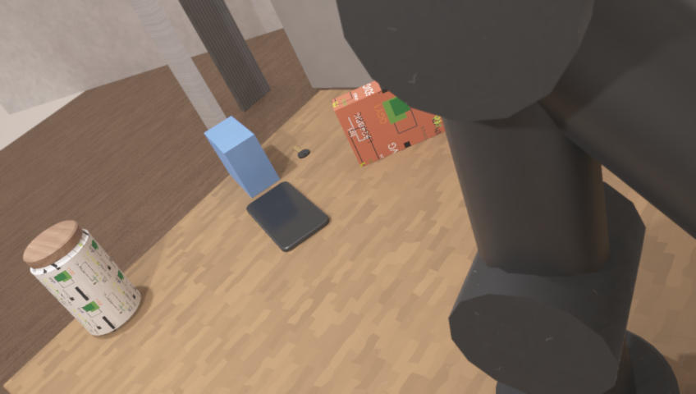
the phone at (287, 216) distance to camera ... 33.0 inches
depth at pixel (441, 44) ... 9.4 inches
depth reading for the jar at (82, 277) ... 29.5 inches
